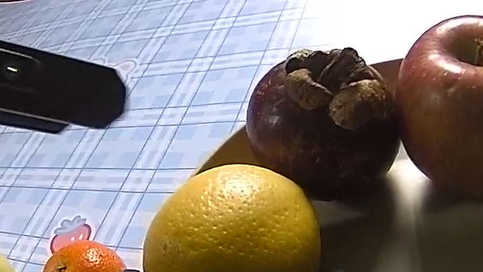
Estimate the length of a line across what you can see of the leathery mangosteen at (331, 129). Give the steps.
Real size: about 5.4 cm
Opposite edges: (270, 68), (379, 177)
Size in the image = sqrt((379 - 270)^2 + (177 - 68)^2) = 154 px
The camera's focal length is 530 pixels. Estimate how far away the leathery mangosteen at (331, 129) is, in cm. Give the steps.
Depth = focal length * real size / size in the image = 530 * 5.4 / 154 = 18.6 cm
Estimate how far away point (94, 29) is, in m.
0.431
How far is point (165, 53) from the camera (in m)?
0.358
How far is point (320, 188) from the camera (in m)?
0.183
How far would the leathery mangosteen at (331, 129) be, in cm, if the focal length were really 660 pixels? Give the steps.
Depth = focal length * real size / size in the image = 660 * 5.4 / 154 = 23.1 cm
